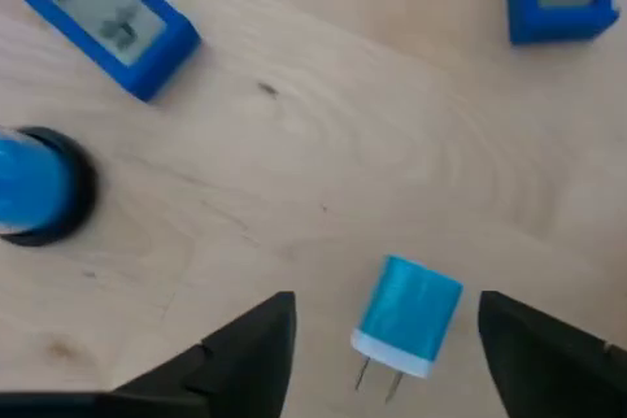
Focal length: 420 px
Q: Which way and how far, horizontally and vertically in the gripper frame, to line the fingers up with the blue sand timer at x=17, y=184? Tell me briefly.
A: It's 12.4cm left and 2.1cm up in the gripper's frame.
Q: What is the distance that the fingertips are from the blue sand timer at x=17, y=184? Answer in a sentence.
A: The gap between the jaw tips and the blue sand timer at x=17, y=184 is about 13.4cm.
